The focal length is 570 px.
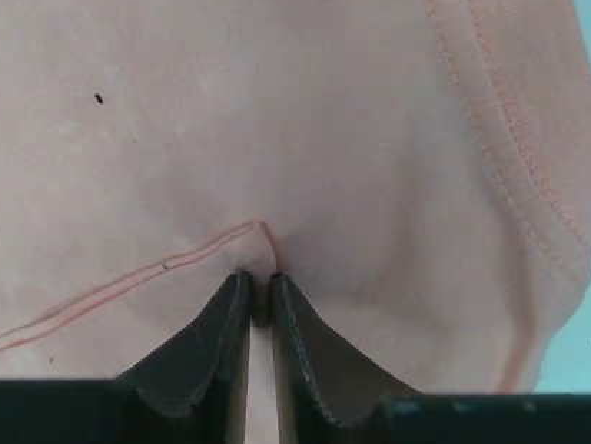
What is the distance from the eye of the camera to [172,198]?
14.4 centimetres

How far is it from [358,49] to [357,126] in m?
0.02

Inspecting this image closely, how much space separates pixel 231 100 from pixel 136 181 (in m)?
0.03

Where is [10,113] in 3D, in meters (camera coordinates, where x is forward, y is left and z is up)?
(0.136, 0.071, 0.027)

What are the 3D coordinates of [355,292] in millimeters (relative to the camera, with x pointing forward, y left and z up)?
(154, -16, -19)

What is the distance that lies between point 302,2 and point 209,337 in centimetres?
7.5

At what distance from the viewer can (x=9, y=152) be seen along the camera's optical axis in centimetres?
14.0

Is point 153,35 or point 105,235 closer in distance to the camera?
point 153,35

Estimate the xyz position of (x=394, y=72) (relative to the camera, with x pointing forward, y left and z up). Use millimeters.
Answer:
(131, -23, 34)

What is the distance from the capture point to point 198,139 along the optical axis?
0.14 metres

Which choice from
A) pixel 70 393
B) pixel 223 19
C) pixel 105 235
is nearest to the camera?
pixel 70 393

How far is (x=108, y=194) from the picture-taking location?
5.67 inches

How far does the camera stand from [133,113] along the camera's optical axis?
13.5cm

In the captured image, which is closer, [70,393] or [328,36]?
[70,393]

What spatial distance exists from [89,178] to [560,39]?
0.382 ft

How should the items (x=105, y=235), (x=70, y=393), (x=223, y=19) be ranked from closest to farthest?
(x=70, y=393)
(x=223, y=19)
(x=105, y=235)

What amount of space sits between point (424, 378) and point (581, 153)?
7.5 cm

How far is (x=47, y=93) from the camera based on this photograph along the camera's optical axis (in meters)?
0.13

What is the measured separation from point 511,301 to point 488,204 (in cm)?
3.0

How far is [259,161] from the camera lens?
0.14 meters

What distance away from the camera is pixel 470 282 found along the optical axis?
0.15 m

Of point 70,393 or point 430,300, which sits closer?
point 70,393

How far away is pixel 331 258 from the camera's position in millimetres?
150
